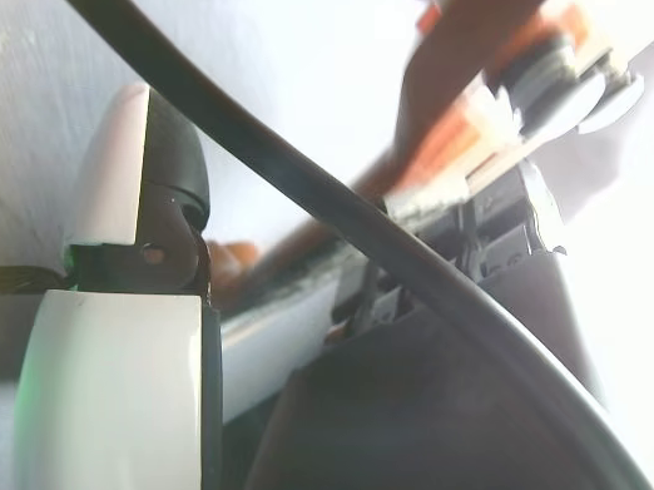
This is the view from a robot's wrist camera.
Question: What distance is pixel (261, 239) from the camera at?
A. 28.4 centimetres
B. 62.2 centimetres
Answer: A.

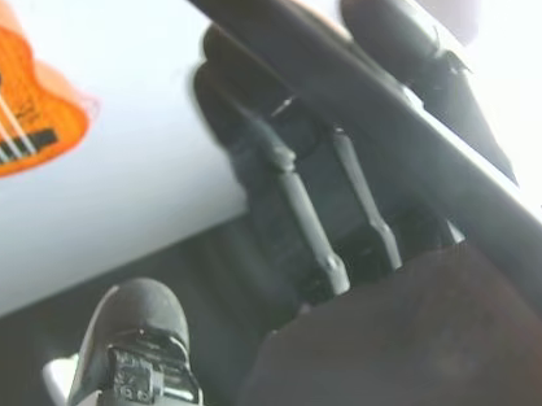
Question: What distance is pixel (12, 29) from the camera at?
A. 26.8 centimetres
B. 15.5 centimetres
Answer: A.

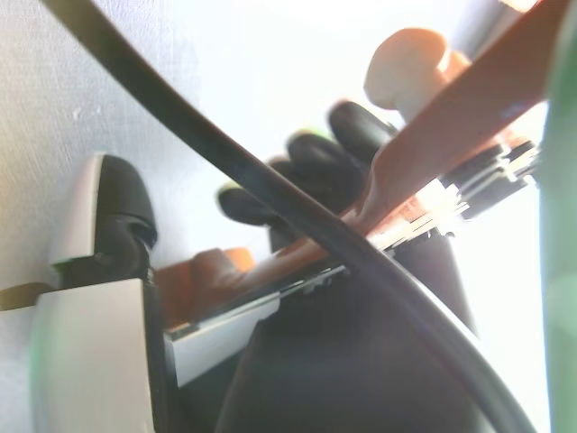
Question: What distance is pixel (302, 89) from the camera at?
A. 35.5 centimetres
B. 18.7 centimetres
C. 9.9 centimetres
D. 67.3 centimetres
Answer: B.

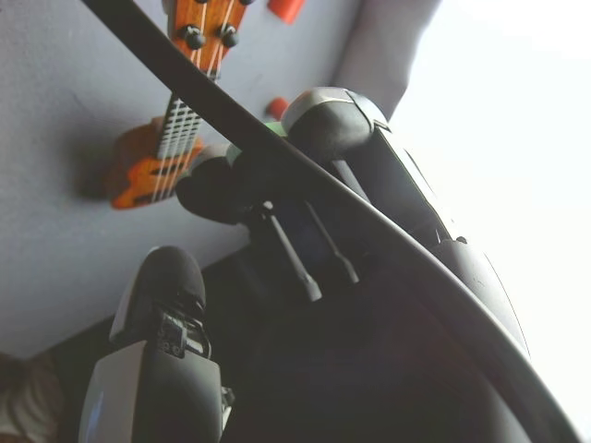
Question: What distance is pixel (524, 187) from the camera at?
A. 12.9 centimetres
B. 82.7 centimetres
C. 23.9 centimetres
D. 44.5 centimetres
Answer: D.

